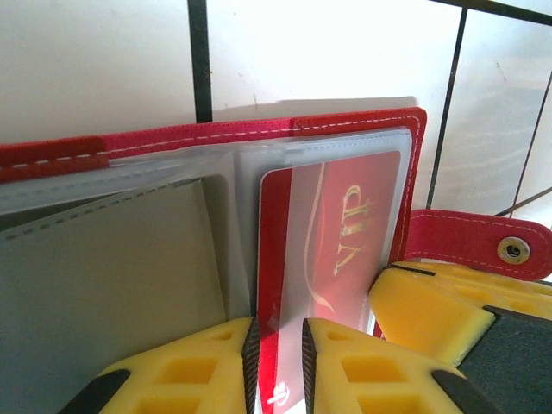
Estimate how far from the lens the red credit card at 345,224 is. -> 3.9 inches.
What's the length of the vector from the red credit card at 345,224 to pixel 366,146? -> 0.9 inches.
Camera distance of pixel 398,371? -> 2.5 inches.
